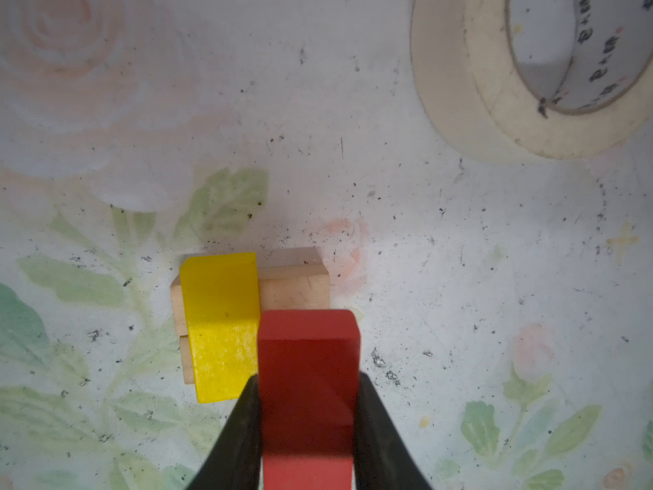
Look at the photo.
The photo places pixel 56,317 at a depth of 126 mm.
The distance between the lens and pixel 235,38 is 117 mm.
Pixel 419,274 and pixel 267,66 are 132 mm apart.
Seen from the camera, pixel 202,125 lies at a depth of 122 mm.
